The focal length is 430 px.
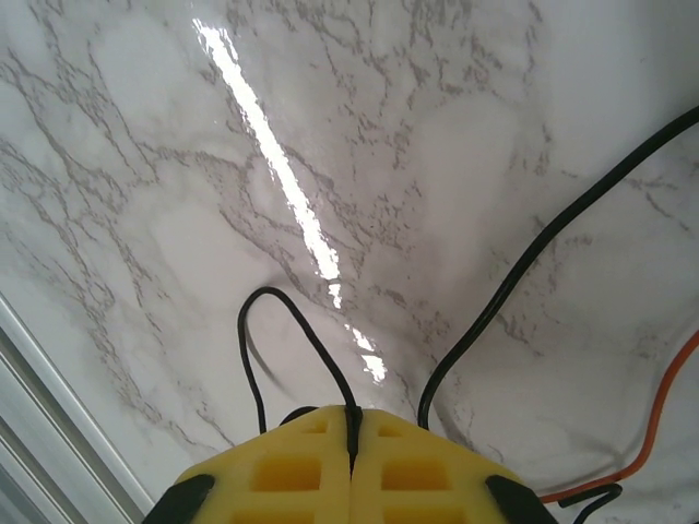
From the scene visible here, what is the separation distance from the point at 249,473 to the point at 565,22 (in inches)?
3.71

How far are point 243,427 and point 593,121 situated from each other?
0.400 ft

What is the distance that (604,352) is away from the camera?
0.100m

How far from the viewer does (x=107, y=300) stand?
12.4cm

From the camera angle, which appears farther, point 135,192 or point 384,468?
point 135,192

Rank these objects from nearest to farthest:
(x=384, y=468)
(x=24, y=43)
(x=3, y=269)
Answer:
(x=384, y=468), (x=24, y=43), (x=3, y=269)

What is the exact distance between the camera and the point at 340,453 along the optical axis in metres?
0.070

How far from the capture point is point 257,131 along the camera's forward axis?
0.096 metres

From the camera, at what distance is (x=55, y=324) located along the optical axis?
0.432ft

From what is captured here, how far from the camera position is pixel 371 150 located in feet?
0.304

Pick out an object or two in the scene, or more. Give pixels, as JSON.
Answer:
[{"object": "black cable", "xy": [297, 313]}]

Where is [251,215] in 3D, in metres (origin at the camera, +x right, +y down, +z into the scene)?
(-0.024, -0.012, 0.104)

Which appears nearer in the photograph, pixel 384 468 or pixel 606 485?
pixel 384 468

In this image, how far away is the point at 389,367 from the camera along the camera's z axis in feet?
0.371

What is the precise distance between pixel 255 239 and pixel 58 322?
0.074 meters

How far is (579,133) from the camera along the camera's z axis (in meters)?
0.084

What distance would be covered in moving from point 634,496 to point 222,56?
149 millimetres

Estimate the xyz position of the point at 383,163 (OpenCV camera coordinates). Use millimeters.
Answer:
(7, -22, 93)
